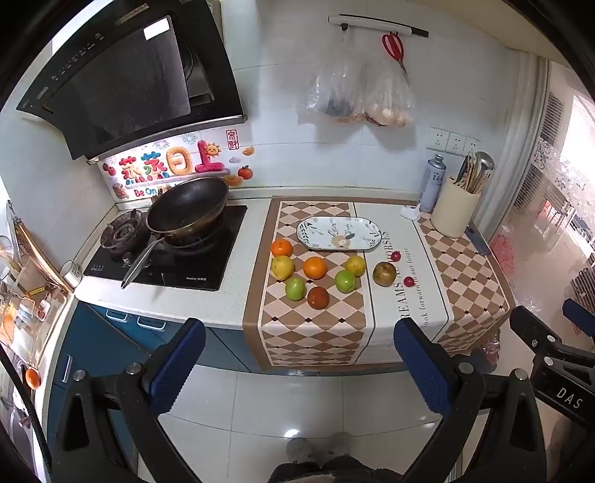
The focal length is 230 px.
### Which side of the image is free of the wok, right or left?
right

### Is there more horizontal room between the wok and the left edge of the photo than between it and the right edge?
no

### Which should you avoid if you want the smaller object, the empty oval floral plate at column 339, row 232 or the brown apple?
the empty oval floral plate

